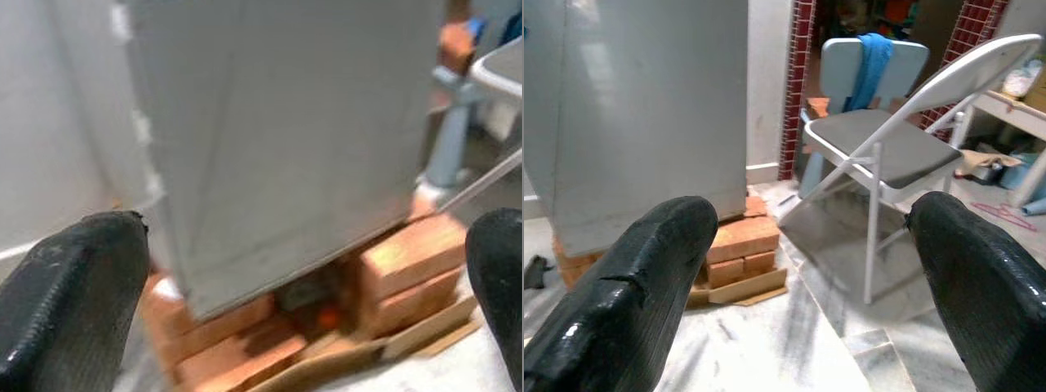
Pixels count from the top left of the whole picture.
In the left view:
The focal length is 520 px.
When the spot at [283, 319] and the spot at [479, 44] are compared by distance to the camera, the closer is the spot at [283, 319].
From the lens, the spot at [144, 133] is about 60.4 centimetres away.
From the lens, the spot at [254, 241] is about 73.8 centimetres away.
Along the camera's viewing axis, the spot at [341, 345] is 94.7 centimetres out.
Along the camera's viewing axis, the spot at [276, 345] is 89.0 centimetres out.
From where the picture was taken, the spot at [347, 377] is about 90.5 centimetres away.
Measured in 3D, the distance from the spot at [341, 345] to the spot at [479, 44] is 73.8 centimetres.
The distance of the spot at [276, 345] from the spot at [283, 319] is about 5.9 centimetres.
